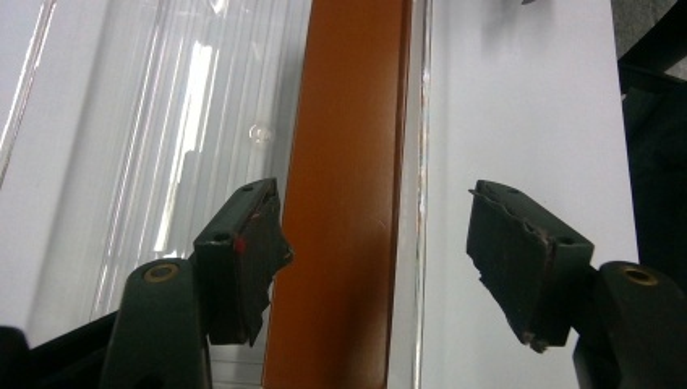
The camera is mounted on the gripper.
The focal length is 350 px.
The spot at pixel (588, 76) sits 23.3 centimetres from the camera.
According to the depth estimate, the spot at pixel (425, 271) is 20.2 centimetres from the camera.
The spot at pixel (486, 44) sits 23.3 centimetres from the camera.
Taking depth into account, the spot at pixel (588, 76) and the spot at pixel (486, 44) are 7.2 centimetres apart.
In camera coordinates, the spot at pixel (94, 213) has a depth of 19.8 centimetres.
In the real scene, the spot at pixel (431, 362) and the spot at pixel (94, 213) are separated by 20.7 centimetres, point to point.
